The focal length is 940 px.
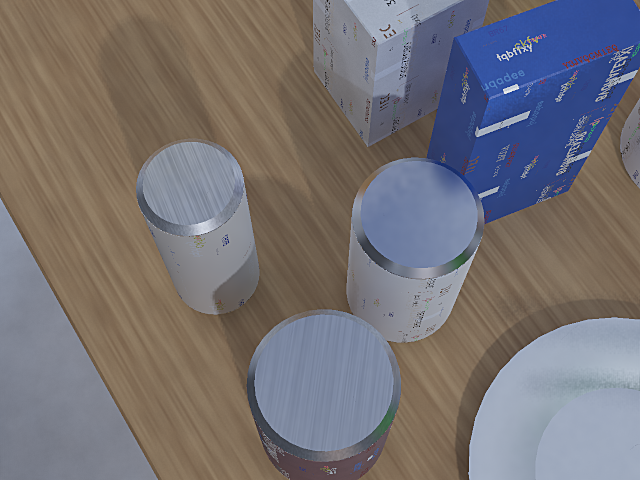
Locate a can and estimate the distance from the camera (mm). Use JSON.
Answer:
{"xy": [411, 246], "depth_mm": 457}

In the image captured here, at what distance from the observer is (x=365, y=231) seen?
0.460m

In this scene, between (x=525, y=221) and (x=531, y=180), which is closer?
(x=531, y=180)

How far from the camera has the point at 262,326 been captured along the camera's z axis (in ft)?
1.866

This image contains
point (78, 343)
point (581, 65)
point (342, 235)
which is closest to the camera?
point (581, 65)

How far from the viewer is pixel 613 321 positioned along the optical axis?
553mm

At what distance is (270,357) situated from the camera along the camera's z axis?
44.8cm

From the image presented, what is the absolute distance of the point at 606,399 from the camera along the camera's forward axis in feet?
1.796

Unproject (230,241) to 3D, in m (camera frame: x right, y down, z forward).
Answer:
(-0.046, 0.001, 0.477)

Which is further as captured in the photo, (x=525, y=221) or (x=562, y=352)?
(x=525, y=221)

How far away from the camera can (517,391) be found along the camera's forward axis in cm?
54.1

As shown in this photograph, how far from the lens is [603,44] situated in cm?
43.9

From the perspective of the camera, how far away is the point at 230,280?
1.711 ft

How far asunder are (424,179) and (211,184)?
0.106 metres

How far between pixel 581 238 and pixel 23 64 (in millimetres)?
389

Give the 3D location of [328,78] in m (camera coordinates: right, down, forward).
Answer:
(0.006, -0.106, 0.614)

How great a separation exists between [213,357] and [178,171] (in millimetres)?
146

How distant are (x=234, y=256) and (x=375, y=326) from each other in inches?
3.96
